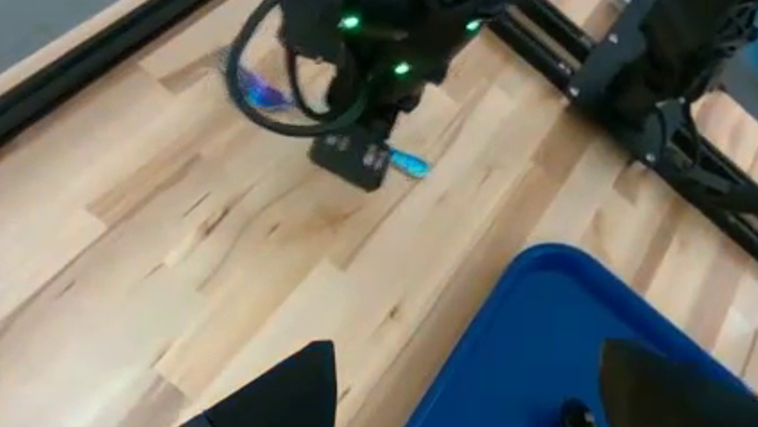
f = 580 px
depth from camera for the tray at (554, 348)
Options: 163 millimetres | 519 millimetres | 291 millimetres
519 millimetres
Should the hand be moved left or right to match up with the tray at (554, 348)?
Options: right | left
right
